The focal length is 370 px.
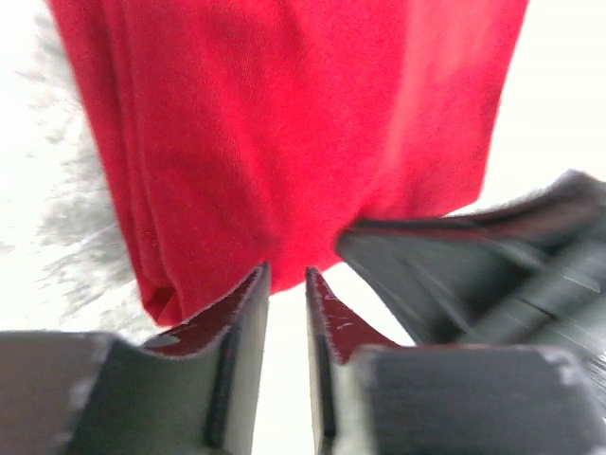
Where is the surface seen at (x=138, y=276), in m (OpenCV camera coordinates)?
(-0.071, 0.020, 0.160)

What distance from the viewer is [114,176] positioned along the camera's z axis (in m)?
0.139

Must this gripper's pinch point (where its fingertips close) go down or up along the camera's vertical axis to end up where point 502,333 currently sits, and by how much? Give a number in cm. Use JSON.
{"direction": "down", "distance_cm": 2.4}

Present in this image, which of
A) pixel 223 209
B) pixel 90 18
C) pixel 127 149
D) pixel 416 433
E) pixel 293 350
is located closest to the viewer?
pixel 416 433

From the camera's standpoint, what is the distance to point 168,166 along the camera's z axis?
0.141 metres

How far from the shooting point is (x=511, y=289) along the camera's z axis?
0.152m

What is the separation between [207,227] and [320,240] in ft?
0.195

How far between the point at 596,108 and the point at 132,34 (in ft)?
1.922

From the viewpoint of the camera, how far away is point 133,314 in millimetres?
171

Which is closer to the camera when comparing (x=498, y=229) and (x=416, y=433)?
(x=416, y=433)

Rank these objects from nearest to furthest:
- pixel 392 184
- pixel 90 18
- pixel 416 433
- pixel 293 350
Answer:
1. pixel 416 433
2. pixel 90 18
3. pixel 392 184
4. pixel 293 350

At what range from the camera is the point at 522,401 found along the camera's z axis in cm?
3.0

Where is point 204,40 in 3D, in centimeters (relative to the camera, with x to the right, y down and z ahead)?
(-3.3, -6.6, 12.7)

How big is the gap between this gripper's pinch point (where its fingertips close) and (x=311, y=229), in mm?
39

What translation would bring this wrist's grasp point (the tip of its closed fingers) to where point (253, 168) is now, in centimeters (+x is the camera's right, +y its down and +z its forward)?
(-1.4, -4.3, 0.5)

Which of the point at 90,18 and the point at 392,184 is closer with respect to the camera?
the point at 90,18

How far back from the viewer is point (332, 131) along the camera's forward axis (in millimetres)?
168

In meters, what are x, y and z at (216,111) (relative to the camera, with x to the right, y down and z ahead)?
(-0.032, -0.044, 0.138)

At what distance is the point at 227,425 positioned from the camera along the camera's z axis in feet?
0.217

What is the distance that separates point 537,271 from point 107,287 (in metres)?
0.175

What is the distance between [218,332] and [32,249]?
0.098 m

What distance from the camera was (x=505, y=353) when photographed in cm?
3.3

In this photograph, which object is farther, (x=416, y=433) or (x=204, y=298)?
(x=204, y=298)

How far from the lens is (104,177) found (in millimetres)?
140

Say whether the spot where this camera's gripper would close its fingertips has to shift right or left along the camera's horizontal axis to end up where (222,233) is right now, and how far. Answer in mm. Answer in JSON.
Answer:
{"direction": "left", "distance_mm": 28}

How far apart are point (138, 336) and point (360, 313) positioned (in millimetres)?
176

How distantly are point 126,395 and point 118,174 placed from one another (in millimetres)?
122
